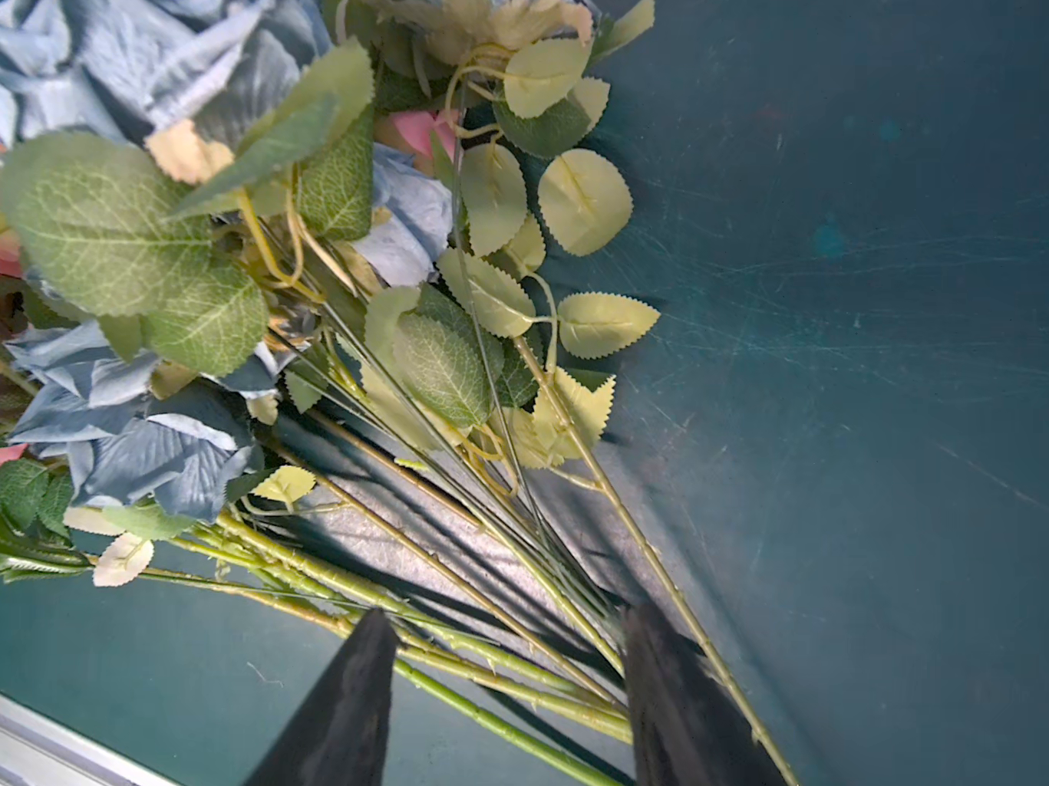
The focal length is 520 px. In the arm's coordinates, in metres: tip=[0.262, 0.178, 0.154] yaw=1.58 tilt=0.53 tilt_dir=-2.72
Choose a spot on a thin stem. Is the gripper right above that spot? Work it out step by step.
Thin stem: at (568, 424)
Spot straight below the gripper: (572, 481)
Offset right in the picture ≈ -0.001 m
Offset up in the picture ≈ 0.026 m
Picture right, in the arm's axes = (cos(yaw), sin(yaw)) = (cos(1.58), sin(1.58)) = (-0.009, 1.000)
Picture up, in the arm's axes = (-sin(yaw), cos(yaw)) = (-1.000, -0.009)
Move = offset right × picture right + offset up × picture up = -0.001 × (-0.009, 1.000) + 0.026 × (-1.000, -0.009) = (-0.026, -0.001) m
Goal = tip + move = (0.262, 0.178) + (-0.026, -0.001) = (0.236, 0.177) m
Distance to move = √((-0.026)² + (-0.001)²) = 0.026 m
Lined up (within 0.02 m)? 0.026 ≥ 0.02, so no
